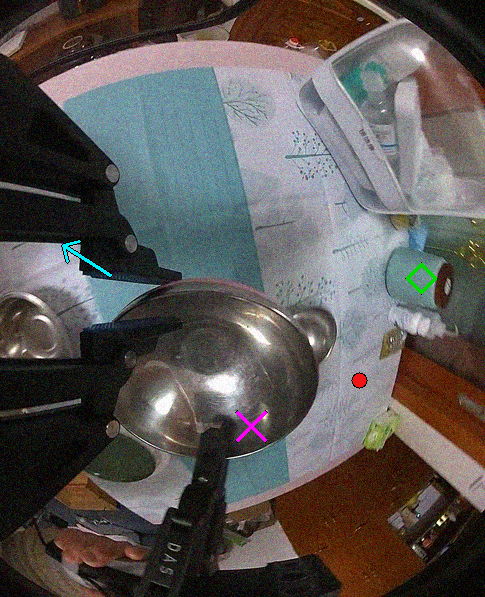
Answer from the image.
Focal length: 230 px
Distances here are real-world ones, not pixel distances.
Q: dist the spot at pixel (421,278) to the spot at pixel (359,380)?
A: about 27.8cm
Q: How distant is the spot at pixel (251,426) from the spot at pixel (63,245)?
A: about 29.4cm
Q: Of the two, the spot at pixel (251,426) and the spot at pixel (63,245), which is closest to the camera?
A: the spot at pixel (251,426)
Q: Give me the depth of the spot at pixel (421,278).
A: about 31.0cm
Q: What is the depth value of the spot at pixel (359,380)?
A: about 45.9cm
